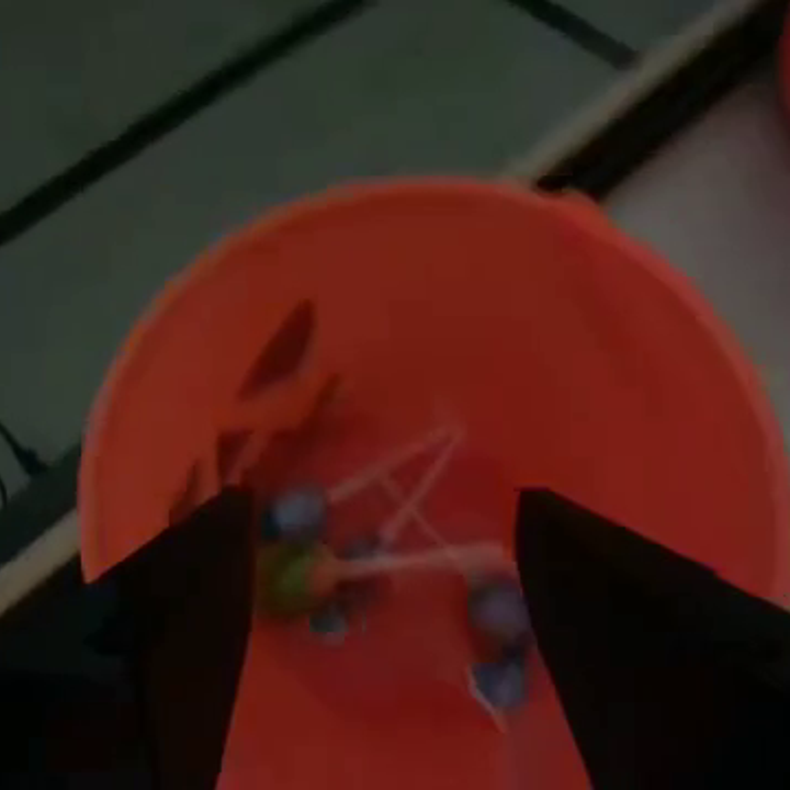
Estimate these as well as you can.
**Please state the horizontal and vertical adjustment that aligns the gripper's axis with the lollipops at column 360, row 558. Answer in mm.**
left: 1 mm / down: 77 mm

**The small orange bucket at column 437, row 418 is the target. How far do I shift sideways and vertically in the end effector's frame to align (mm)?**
right: 25 mm / down: 32 mm

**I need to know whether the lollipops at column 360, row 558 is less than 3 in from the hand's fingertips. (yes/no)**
no

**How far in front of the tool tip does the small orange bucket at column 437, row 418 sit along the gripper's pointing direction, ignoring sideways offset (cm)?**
12.9 cm

